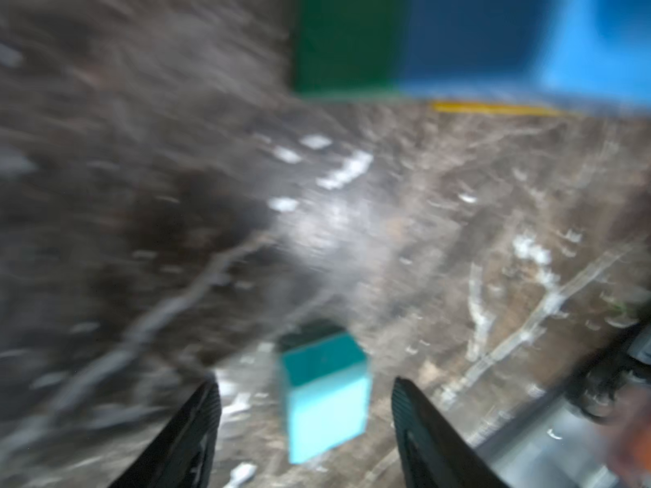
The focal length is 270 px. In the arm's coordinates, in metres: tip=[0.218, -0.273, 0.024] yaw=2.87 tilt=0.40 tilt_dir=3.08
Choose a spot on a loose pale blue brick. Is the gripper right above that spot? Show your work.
Loose pale blue brick: pixel (324, 397)
Where the gripper would land: (301, 391)
Offset right in the picture ≈ 0.006 m
Offset up in the picture ≈ 0.003 m
Picture right, in the arm's axes = (cos(yaw), sin(yaw)) = (cos(2.87), sin(2.87)) = (-0.963, 0.268)
Picture up, in the arm's axes = (-sin(yaw), cos(yaw)) = (-0.268, -0.963)
Move = offset right * picture right + offset up * picture up = 0.006 * (-0.963, 0.268) + 0.003 * (-0.268, -0.963) = (-0.007, -0.001) m
Goal = tip + move = (0.218, -0.273) + (-0.007, -0.001) = (0.211, -0.274) m
Length of the move = sqrt((-0.007)^2 + (-0.001)^2) = 0.007 m
Lined up (within 0.02 m)? 0.007 < 0.02, so yes
